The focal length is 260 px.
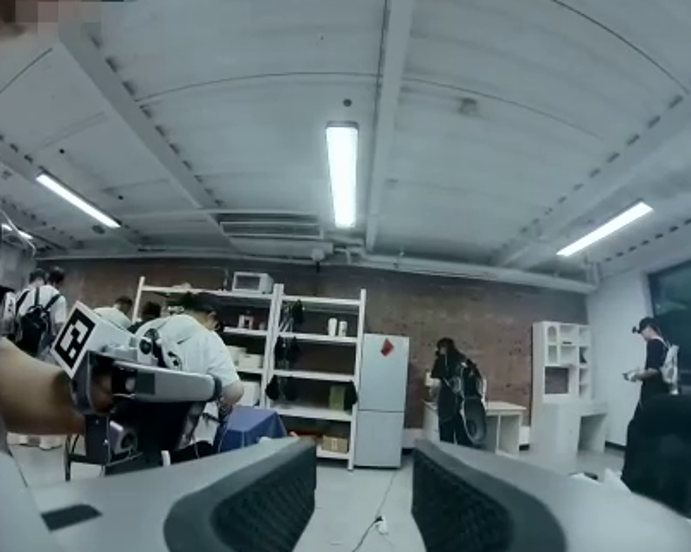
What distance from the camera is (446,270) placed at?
3.324m

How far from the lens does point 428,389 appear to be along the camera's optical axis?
10.235 feet

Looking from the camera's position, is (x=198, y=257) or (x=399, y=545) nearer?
(x=399, y=545)

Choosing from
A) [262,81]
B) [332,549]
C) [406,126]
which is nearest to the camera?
[332,549]

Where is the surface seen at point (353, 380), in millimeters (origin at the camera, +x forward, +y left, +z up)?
(2569, -73, -1095)

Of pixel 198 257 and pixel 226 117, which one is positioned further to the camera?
pixel 198 257

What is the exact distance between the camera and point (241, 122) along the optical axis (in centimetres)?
190.0

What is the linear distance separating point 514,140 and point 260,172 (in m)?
2.259

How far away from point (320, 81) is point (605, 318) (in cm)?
480.9

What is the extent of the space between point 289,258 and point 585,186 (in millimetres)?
3536

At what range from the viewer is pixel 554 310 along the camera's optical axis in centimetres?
338.5

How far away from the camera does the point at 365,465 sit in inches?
92.07

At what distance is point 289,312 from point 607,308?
4.730 meters

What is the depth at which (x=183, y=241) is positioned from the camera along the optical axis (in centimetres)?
398.4

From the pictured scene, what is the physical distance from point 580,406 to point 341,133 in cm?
400.8

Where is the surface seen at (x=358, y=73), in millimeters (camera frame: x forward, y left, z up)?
(1462, -61, 1285)

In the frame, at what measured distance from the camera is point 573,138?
4.882ft

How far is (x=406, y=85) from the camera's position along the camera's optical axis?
1.496 meters

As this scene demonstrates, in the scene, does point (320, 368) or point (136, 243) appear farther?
point (136, 243)

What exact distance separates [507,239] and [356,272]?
211.7 centimetres

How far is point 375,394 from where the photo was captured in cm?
256.9

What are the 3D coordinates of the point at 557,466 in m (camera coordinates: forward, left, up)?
(1.959, -2.482, -2.161)

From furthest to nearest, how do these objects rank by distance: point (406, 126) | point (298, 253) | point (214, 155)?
point (298, 253)
point (214, 155)
point (406, 126)
